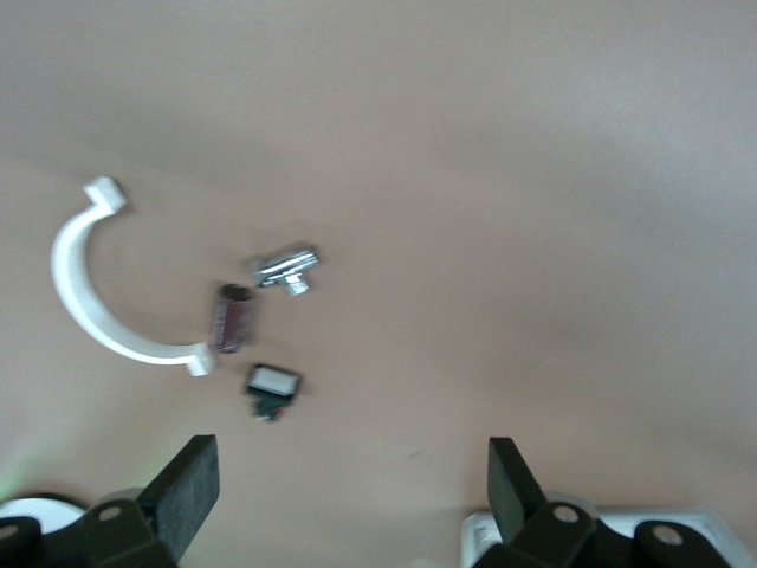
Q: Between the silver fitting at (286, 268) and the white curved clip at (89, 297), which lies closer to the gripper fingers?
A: I'd say the silver fitting.
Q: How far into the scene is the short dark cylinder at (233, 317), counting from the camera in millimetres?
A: Approximately 415 millimetres.
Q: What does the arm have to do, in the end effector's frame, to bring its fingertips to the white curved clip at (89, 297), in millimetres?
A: Go 271 millimetres left, 30 millimetres up and 275 millimetres forward.
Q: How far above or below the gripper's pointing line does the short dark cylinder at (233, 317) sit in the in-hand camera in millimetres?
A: Jog 14 millimetres up.
